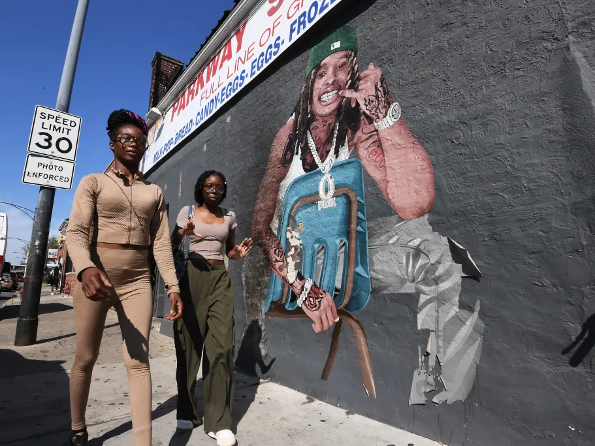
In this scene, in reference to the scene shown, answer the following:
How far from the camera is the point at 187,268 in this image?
288 cm

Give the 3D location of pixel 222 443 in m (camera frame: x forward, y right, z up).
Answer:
(2.34, -0.46, -1.35)

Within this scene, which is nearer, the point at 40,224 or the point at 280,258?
the point at 280,258

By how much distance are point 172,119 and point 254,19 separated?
3785 mm

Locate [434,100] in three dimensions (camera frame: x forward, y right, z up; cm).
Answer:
(259, 92, 83)

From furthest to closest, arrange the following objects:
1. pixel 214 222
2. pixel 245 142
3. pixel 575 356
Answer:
pixel 245 142 → pixel 214 222 → pixel 575 356

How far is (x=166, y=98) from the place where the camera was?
27.9ft

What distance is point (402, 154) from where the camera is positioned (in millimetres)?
2749

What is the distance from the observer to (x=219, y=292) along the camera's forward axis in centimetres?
278

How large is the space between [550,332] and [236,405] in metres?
2.31

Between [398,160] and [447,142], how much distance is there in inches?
15.5

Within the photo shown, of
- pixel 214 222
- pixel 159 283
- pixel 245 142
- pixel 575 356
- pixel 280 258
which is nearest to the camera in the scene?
pixel 575 356

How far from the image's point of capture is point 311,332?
3366mm

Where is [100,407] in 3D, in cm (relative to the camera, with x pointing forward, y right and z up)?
(297, -155, -145)

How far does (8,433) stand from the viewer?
2.47 meters

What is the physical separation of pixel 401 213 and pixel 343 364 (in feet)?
4.14

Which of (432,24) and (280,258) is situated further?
(280,258)

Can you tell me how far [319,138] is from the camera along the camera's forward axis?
11.6 feet

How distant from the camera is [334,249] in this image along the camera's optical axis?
3.23 metres

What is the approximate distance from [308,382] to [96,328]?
1.86 meters

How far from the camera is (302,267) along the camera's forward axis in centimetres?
357

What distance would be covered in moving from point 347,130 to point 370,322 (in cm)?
157

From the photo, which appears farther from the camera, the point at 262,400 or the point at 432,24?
the point at 262,400
